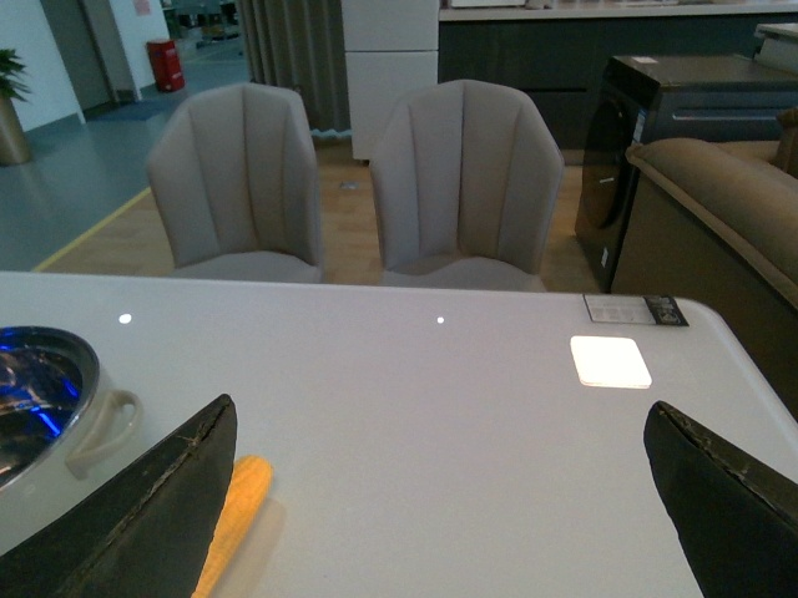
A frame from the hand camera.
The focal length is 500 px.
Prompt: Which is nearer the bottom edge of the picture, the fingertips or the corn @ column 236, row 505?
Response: the corn @ column 236, row 505

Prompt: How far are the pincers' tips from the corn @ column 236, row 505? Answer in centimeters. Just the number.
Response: 38.4

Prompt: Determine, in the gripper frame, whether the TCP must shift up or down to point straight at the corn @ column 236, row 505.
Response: down

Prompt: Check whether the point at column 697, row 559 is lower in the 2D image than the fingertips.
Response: yes

